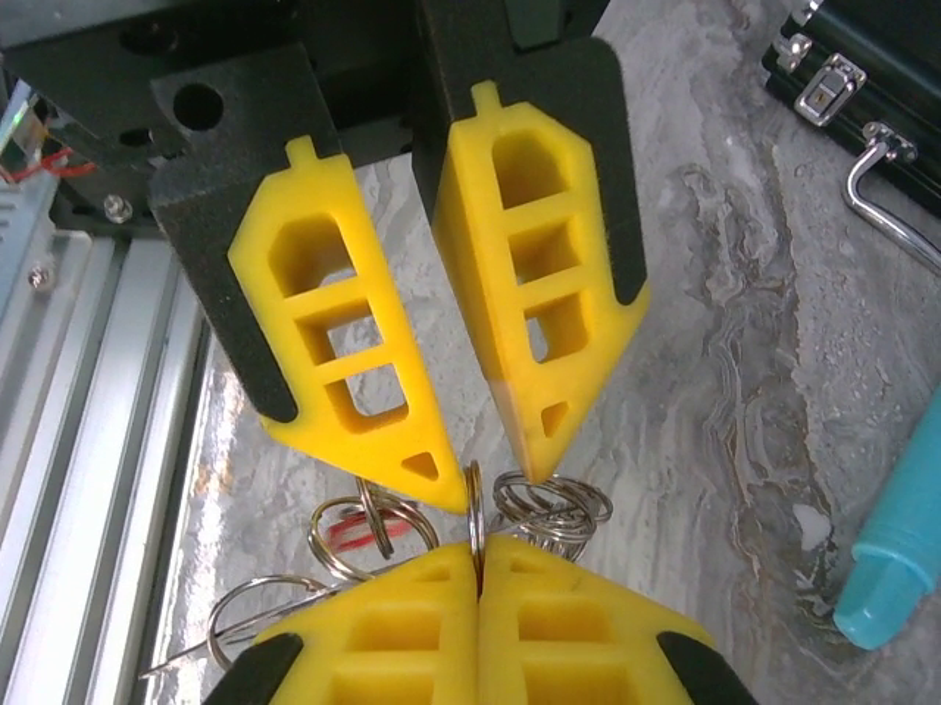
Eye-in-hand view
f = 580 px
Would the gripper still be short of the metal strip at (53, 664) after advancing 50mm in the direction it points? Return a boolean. true
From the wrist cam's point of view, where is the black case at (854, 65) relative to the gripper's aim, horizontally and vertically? right 233mm; up 83mm
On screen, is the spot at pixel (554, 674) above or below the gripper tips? below
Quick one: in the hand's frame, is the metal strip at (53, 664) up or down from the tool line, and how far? down 132mm
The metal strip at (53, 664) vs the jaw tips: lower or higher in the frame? lower
